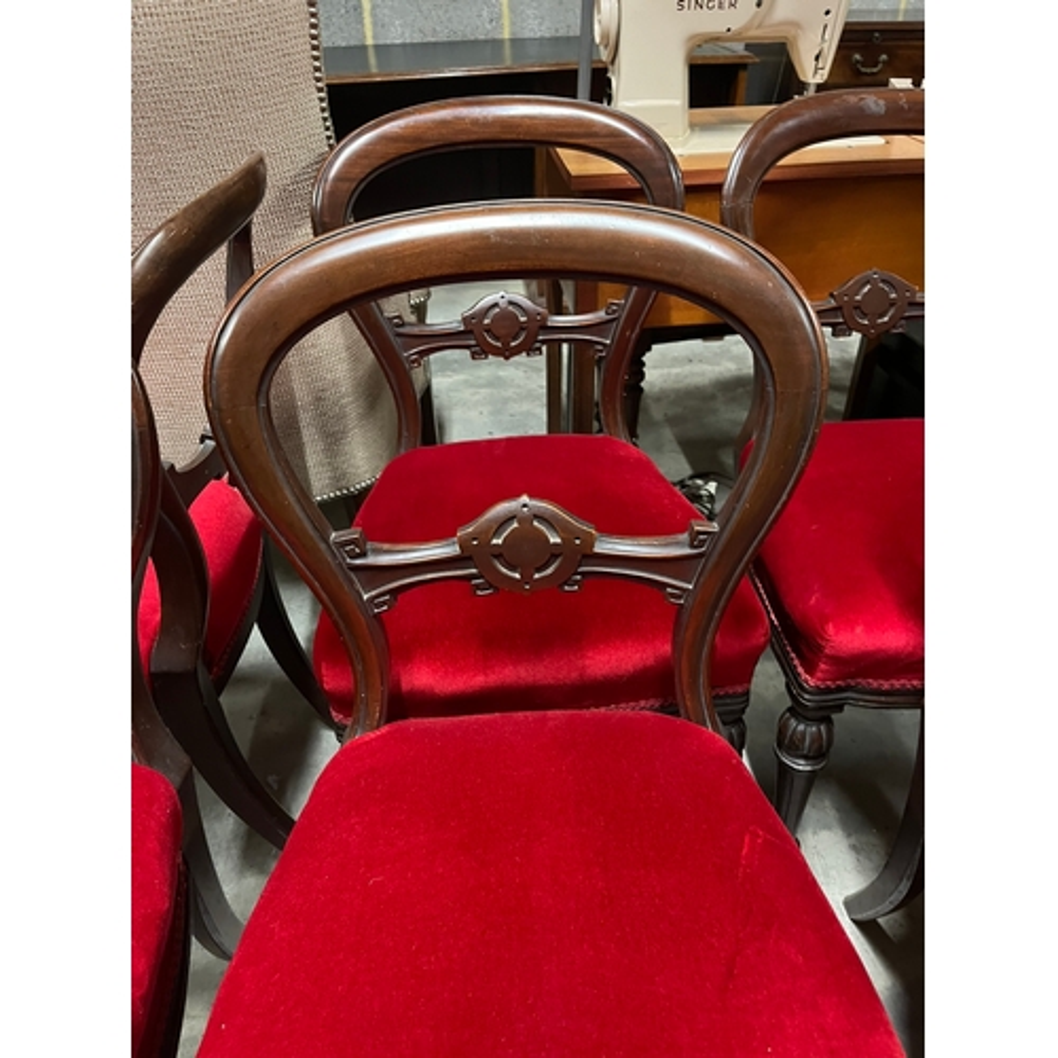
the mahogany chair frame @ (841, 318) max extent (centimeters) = 89
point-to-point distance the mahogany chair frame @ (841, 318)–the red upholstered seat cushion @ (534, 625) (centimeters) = 52
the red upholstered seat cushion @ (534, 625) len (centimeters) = 40
